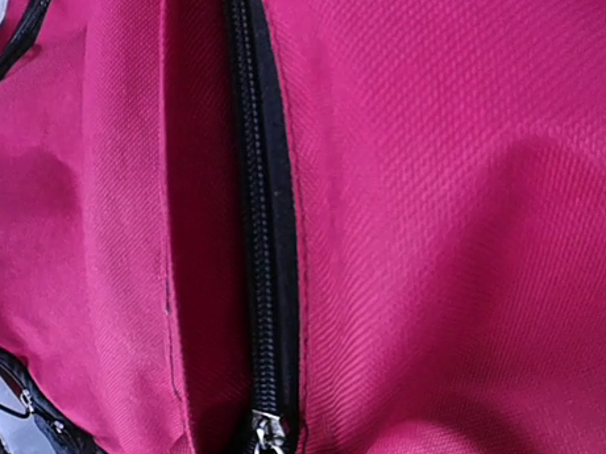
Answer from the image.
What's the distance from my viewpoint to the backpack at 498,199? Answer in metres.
I'd say 0.077 m.
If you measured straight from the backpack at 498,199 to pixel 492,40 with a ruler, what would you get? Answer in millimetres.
~29 mm
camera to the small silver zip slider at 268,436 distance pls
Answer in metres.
0.108 m or so.
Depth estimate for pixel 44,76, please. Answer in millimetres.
It's roughly 184 mm from the lens.
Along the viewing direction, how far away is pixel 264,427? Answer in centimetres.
Maybe 11.0 cm.
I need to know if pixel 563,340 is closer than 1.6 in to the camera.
No.
